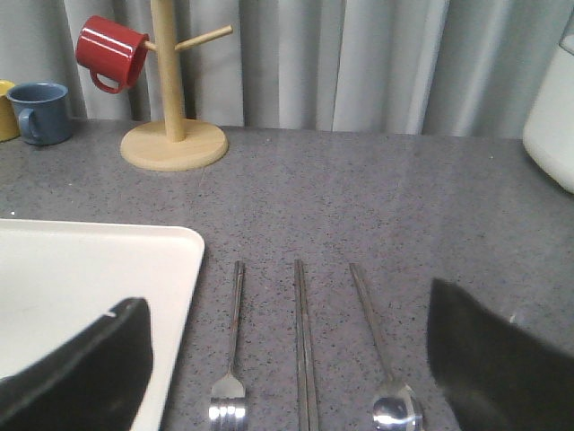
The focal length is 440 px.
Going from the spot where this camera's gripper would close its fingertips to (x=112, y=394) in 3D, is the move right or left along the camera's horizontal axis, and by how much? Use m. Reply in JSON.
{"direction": "left", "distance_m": 0.038}

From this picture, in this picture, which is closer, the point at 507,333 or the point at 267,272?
the point at 507,333

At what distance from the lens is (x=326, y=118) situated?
73.7 cm

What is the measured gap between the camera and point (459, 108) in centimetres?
72.4

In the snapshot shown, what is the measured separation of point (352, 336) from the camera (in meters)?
0.374

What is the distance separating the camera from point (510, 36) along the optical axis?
25.71 inches

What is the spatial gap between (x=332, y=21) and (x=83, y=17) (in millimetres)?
355

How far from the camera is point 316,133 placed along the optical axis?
0.712 metres

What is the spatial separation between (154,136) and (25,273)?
0.288m

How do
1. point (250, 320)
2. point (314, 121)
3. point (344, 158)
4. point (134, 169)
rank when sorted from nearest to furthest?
point (250, 320), point (134, 169), point (344, 158), point (314, 121)

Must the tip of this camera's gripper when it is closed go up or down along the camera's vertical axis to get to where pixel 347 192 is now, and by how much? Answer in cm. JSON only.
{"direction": "up", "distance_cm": 4.8}

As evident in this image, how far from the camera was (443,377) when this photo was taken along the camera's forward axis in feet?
0.355

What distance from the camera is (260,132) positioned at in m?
0.702

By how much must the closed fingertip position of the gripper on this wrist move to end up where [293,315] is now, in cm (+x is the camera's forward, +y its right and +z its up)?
(27.4, 0.5, -6.6)

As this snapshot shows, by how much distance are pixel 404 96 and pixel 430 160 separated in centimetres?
12.6

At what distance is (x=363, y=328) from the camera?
1.255 ft

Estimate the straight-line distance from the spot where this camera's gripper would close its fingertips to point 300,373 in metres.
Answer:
0.243

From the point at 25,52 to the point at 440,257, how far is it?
0.653 m

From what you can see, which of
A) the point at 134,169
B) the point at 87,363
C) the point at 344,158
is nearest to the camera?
the point at 87,363

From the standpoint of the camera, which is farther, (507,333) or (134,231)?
(134,231)

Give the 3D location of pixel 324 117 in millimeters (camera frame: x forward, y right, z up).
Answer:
(736, 67, 146)

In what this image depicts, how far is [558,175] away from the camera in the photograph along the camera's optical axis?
22.24 inches

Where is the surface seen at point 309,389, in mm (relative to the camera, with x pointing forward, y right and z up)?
(328, 19, -136)

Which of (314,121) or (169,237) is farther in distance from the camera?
(314,121)

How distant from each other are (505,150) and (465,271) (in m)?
0.322

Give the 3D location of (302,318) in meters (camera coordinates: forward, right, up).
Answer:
(0.385, 0.016, -0.098)

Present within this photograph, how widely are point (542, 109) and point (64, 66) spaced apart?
2.299ft
